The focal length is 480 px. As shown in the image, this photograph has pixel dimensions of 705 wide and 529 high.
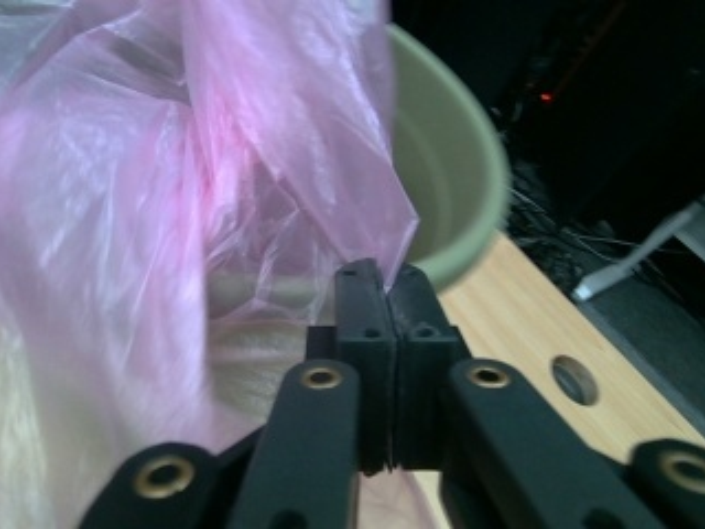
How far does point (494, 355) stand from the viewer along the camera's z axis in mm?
405

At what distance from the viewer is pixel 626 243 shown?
1.867m

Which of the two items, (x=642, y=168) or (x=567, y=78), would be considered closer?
(x=642, y=168)

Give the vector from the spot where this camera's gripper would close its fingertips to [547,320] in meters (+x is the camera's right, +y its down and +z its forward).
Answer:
(0.181, 0.047, 0.352)

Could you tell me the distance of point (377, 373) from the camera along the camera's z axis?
84 millimetres

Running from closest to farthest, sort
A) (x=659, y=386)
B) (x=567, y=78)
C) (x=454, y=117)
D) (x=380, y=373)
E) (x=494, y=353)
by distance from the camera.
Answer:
(x=380, y=373) → (x=454, y=117) → (x=494, y=353) → (x=659, y=386) → (x=567, y=78)

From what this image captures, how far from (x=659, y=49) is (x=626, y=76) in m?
0.114

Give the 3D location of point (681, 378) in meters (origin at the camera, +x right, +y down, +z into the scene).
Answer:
(1.068, 0.369, 1.576)

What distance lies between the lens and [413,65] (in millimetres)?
246

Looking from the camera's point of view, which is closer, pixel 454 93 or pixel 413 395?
pixel 413 395

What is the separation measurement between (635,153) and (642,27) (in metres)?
0.415

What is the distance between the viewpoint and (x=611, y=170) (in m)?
1.511

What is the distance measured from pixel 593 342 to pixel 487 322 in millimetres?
123

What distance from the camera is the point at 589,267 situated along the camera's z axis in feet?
5.788

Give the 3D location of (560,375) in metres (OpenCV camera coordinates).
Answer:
(0.181, 0.097, 0.422)

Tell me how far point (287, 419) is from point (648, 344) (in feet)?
6.140

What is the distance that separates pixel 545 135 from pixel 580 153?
26.7cm

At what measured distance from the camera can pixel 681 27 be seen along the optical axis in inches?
54.18

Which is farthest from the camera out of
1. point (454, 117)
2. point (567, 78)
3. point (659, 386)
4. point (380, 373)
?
point (567, 78)

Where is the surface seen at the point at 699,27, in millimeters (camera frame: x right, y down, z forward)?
(941, -644, 1321)

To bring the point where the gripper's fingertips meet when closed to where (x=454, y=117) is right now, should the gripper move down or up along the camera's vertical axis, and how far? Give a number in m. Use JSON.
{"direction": "up", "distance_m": 0.079}

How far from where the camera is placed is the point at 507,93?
1647 mm

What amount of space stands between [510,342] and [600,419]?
0.309 feet

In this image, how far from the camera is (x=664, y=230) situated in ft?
5.450

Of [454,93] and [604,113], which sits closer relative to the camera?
[454,93]

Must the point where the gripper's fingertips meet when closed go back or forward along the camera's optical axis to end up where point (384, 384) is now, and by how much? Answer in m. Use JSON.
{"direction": "back", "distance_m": 0.029}

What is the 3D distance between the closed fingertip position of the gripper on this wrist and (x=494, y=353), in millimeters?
322
